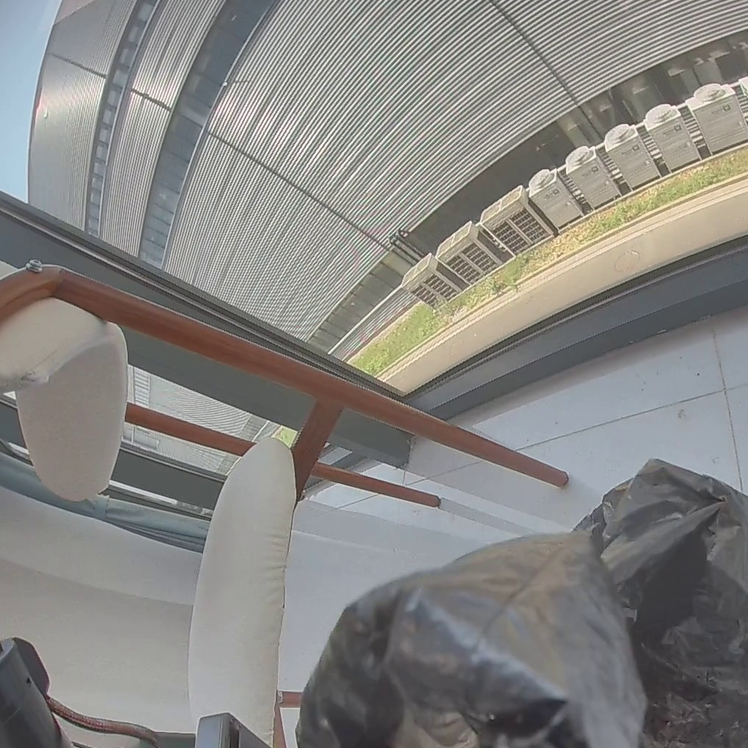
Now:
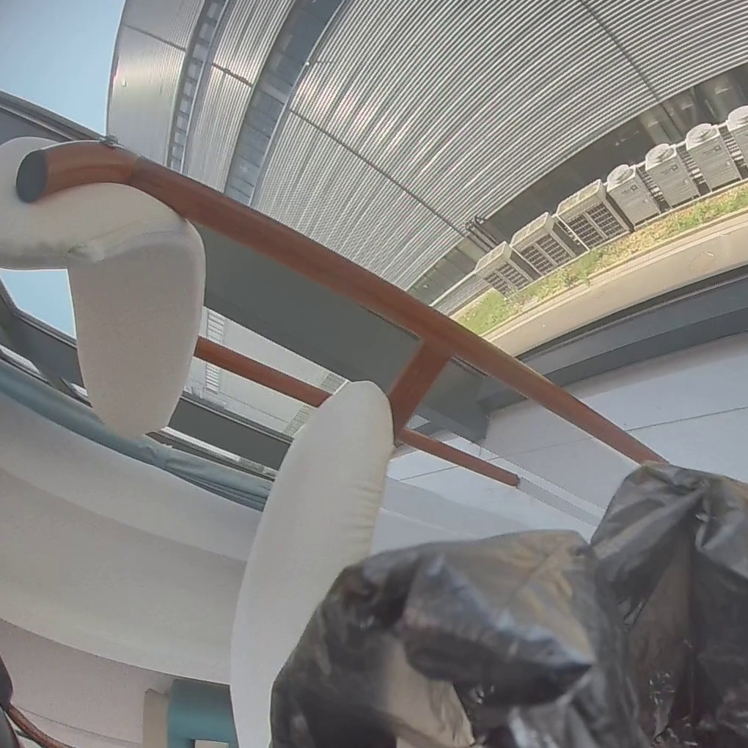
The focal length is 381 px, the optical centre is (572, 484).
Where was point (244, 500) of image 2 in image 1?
[182, 543]
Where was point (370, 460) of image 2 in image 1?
[277, 512]
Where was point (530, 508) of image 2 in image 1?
[455, 525]
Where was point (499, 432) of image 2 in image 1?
[422, 455]
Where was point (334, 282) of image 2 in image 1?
[234, 360]
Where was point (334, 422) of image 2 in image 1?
[247, 481]
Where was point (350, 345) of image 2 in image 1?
[269, 388]
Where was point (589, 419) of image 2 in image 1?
[479, 446]
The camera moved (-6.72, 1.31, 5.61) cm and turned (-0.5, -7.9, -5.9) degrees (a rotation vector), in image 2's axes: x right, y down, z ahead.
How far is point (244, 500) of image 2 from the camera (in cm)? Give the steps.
Match in image 1: (182, 543)
Lens distortion: too large to triangulate
Estimated depth: about 199.7 cm
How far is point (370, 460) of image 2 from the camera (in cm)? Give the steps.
Match in image 1: (277, 512)
Lens distortion: too large to triangulate
Estimated depth: about 24.3 cm
